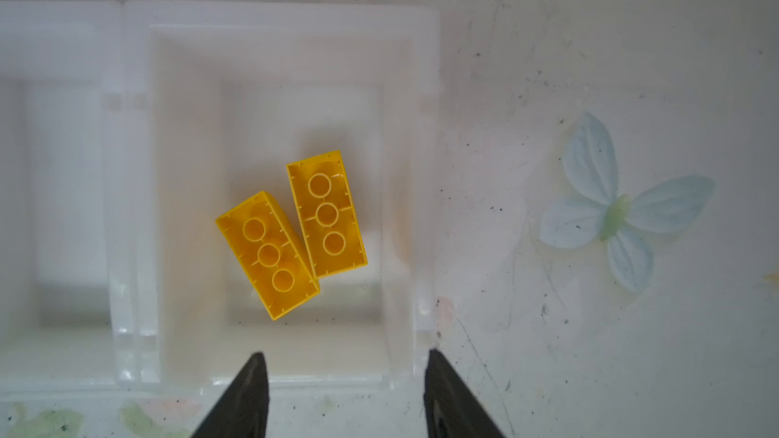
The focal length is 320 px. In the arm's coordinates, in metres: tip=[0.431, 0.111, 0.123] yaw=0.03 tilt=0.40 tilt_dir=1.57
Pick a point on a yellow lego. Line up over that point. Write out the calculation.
Yellow lego: at (255, 227)
Where the gripper would land: (346, 271)
Offset right in the image ≈ -0.051 m
Offset up in the image ≈ 0.022 m
Image right, in the arm's axes = (cos(yaw), sin(yaw)) = (cos(0.03), sin(0.03)) = (1.000, 0.030)
Image up, in the arm's axes = (-sin(yaw), cos(yaw)) = (-0.030, 1.000)
Move = offset right × image right + offset up × image up = -0.051 × (1.000, 0.030) + 0.022 × (-0.030, 1.000) = (-0.052, 0.020) m
Goal = tip + move = (0.431, 0.111) + (-0.052, 0.020) = (0.379, 0.131) m
Distance to move = √((-0.052)² + 0.020²) = 0.056 m
Lined up before the move (within 0.02 m)? 0.056 ≥ 0.02, so no
